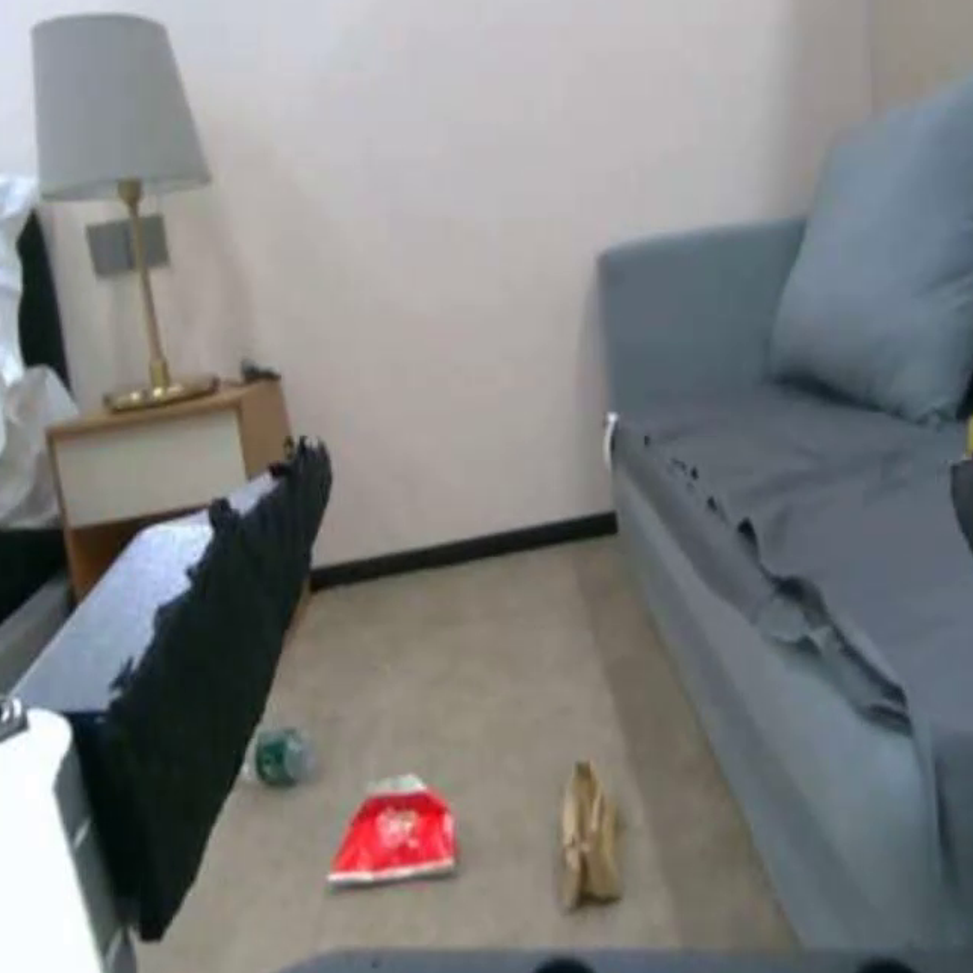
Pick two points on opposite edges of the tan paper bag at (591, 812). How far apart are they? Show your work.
Actual size ≈ 16.6 cm
Opposite edges: (591, 764), (591, 899)
Apparent size = 899 - 764 = 135 px
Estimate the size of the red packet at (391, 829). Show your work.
Actual size ≈ 14.9 cm
Opposite edges: (346, 835), (454, 821)
Apparent size = sqrt((454 - 346)^2 + (835 - 821)^2) = 109 px
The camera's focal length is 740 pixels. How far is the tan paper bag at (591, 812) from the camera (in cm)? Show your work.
Distance = focal length * actual size / apparent size = 740 * 16.6 / 135 = 91.0 cm
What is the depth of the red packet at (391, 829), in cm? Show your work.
Distance = focal length * actual size / apparent size = 740 * 14.9 / 109 = 101.2 cm
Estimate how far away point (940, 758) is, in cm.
48.4
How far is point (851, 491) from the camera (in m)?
0.94
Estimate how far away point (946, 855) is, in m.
0.47
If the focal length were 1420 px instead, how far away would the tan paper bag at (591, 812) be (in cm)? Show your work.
Distance = focal length * actual size / apparent size = 1420 * 16.6 / 135 = 174.6 cm
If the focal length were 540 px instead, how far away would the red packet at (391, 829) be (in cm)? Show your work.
Distance = focal length * actual size / apparent size = 540 * 14.9 / 109 = 73.8 cm
